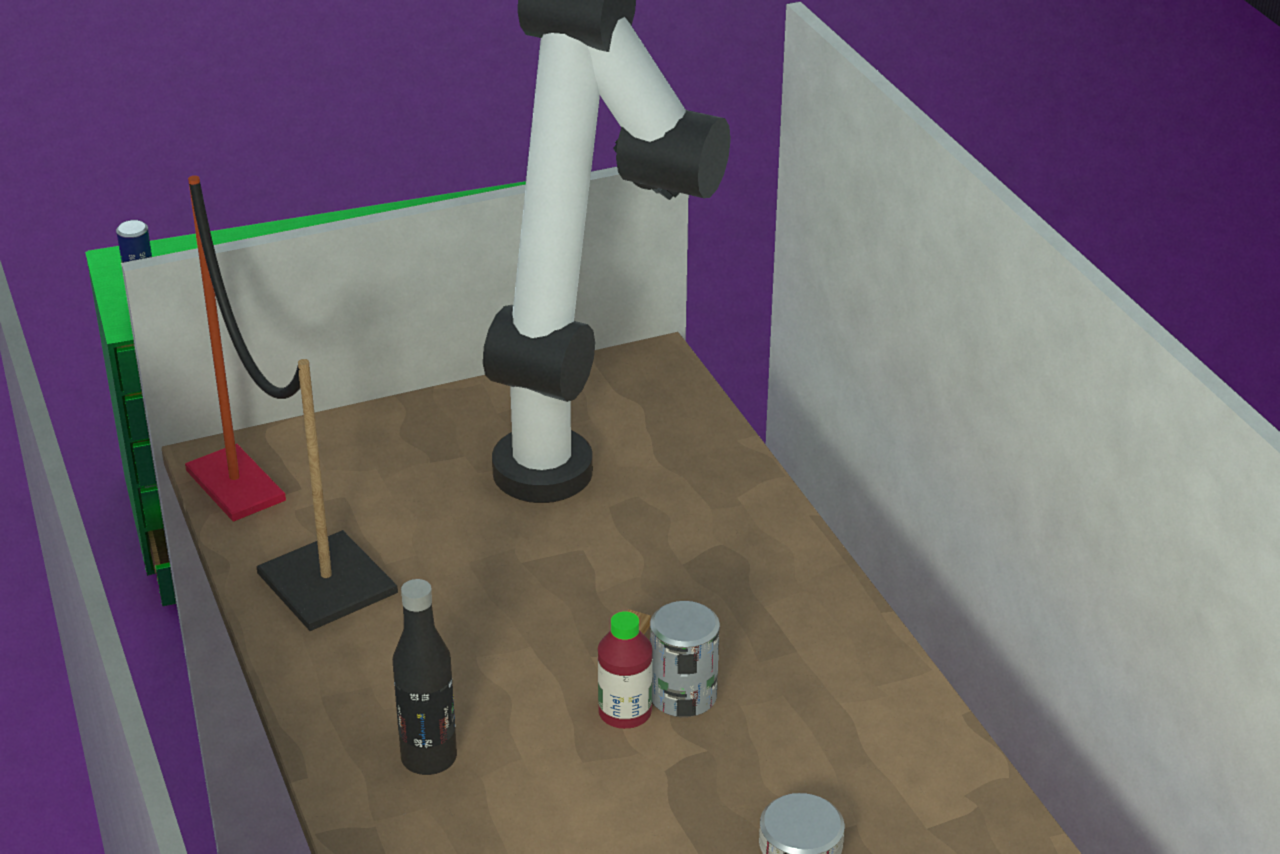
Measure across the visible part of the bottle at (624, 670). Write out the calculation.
Actual size ≈ 5.6 cm
Endpoints: (598, 670), (651, 670)
Size in the image = 651 − 598 = 53 px
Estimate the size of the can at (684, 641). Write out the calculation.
Actual size ≈ 12.6 cm
Endpoints: (684, 601), (684, 716)
Size in the image = 716 − 601 = 115 px
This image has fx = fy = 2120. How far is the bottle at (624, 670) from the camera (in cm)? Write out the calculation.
Depth = focal length × actual size / size in the image = 2120 × 5.6 / 53 = 224.0 cm
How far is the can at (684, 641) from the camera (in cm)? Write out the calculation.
Depth = focal length × actual size / size in the image = 2120 × 12.6 / 115 = 232.3 cm
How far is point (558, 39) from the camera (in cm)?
238.2
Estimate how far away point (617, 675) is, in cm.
224.5
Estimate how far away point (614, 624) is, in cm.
223.3
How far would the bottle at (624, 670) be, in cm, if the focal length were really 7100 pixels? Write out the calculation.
Depth = focal length × actual size / size in the image = 7100 × 5.6 / 53 = 750.2 cm
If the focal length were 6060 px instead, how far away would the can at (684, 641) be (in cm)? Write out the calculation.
Depth = focal length × actual size / size in the image = 6060 × 12.6 / 115 = 664.0 cm
